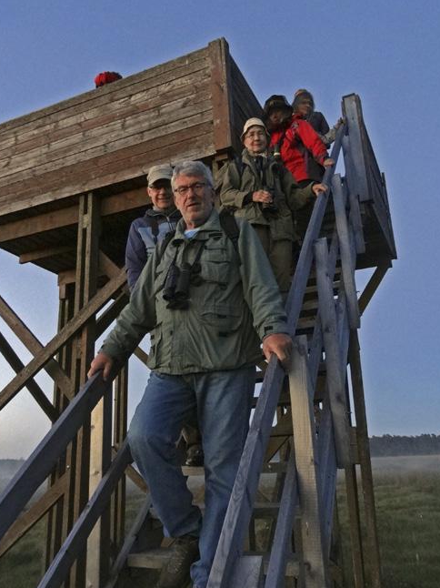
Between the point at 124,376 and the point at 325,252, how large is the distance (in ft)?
18.8

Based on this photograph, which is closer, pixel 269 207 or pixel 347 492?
pixel 269 207

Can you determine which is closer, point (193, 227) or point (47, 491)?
point (193, 227)

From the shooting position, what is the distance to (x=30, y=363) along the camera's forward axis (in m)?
5.78

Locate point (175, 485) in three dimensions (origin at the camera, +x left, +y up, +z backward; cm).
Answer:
(22, -95, -255)

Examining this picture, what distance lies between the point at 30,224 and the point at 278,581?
6099 mm

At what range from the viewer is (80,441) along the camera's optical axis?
5437mm

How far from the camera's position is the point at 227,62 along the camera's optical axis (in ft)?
19.8

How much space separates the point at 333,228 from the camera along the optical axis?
6113 millimetres

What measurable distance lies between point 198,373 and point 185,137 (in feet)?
13.4

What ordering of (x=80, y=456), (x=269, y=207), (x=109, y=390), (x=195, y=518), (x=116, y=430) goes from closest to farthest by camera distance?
(x=195, y=518)
(x=109, y=390)
(x=269, y=207)
(x=80, y=456)
(x=116, y=430)

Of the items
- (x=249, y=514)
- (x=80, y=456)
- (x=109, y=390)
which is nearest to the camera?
(x=249, y=514)

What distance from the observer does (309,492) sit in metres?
2.32

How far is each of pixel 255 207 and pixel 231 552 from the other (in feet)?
9.47

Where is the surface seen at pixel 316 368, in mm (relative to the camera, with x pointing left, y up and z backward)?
(-598, -458, -3208)

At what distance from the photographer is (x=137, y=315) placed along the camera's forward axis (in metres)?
2.98

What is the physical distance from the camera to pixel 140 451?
254cm

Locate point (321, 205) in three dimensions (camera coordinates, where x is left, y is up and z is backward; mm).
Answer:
(-795, 696, -4077)

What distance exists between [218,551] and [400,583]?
28.5 ft

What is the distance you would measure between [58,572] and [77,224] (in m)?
5.08

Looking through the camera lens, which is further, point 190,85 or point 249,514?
point 190,85

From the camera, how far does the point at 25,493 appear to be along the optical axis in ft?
7.38

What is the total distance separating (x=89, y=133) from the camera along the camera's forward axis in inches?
265
